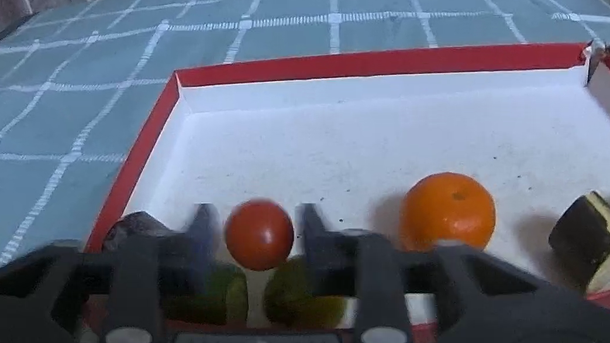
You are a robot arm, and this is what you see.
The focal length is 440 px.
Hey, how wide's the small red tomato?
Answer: I'd put it at 0.023 metres.
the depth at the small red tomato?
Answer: That's 0.139 metres.
